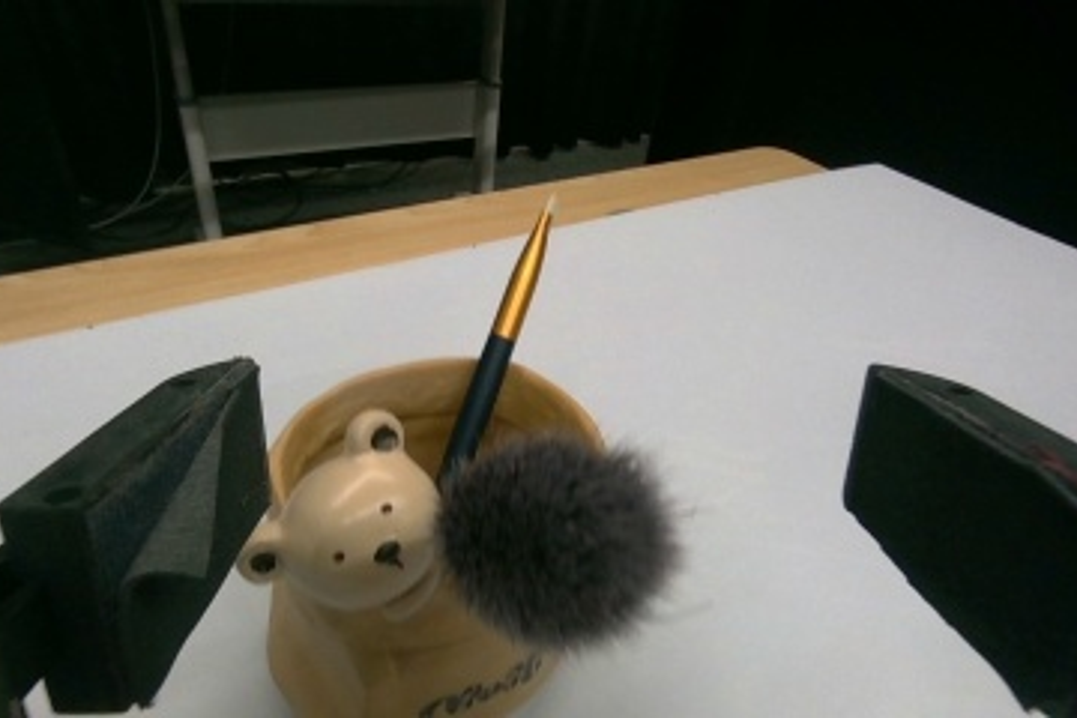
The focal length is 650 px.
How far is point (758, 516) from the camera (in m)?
0.24
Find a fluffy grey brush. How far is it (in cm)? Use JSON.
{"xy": [557, 528], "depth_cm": 6.6}
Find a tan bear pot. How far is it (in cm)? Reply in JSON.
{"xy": [363, 662], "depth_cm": 13.3}
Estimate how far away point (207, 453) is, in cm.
7.8
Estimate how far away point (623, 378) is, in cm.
29.7
